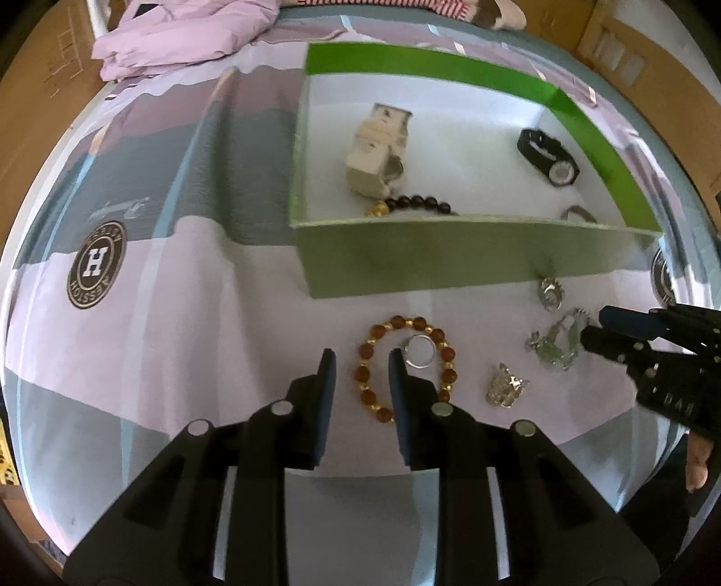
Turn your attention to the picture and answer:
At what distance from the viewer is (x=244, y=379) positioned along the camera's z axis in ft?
0.41

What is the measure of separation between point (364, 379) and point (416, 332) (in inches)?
1.55

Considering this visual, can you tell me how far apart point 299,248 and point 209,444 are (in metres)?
0.08

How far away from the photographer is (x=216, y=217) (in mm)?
153

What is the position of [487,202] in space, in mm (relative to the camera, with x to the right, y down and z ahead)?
(98, -65, 192)

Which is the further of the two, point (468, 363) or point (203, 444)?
point (468, 363)

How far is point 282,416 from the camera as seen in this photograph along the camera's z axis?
74 mm

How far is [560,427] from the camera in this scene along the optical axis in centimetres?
13.0

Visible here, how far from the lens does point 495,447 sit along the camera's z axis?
0.07 m

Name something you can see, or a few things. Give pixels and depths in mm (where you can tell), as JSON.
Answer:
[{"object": "silver brooch", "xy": [506, 390], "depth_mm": 140}, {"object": "dark bead bracelet", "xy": [416, 203]}, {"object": "folded lilac garment", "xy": [180, 35]}, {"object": "black watch", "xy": [547, 155]}, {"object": "cream watch", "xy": [378, 150], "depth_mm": 133}, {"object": "green box", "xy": [450, 266], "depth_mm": 134}]

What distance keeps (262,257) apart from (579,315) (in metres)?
0.23

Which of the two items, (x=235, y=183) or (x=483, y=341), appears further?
(x=235, y=183)

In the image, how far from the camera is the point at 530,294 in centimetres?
16.6

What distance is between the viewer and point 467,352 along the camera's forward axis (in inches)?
5.85

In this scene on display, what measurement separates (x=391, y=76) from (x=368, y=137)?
0.13 meters

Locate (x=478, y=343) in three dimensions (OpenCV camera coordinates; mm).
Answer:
(69, 33, 151)

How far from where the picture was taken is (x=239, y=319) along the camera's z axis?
0.14m
